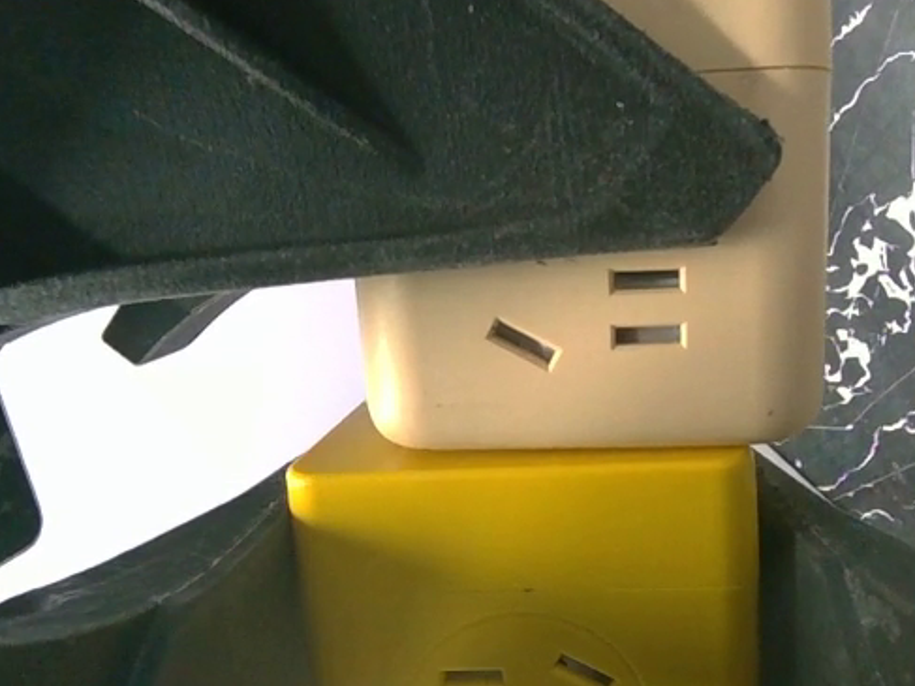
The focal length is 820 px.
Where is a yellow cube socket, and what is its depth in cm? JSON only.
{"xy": [530, 577], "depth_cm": 9.8}
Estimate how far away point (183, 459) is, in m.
0.71
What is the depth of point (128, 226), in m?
0.08
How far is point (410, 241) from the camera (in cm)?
8.3
